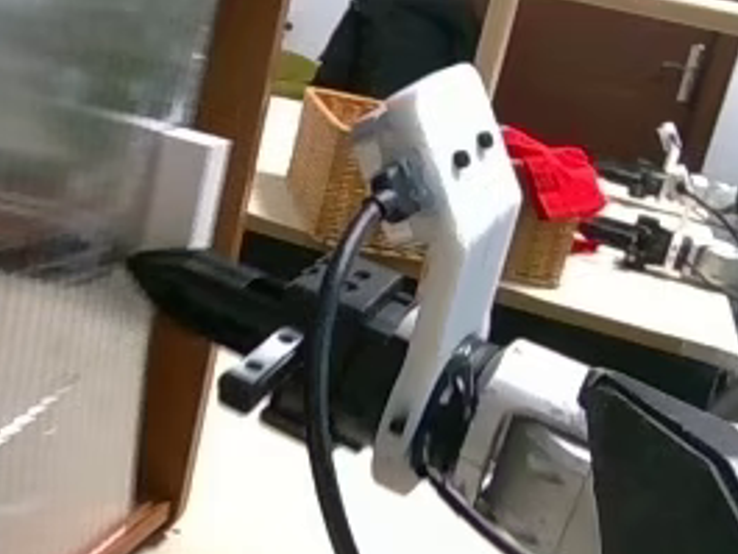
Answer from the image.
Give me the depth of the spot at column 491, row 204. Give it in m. 0.336 meters
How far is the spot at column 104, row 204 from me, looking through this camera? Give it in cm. 34.2 centimeters
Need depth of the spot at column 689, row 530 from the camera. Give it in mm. 94 millimeters
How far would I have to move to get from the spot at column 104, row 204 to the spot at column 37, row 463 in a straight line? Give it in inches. 3.5 inches
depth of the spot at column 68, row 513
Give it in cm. 39.2 centimeters
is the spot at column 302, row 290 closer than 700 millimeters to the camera yep
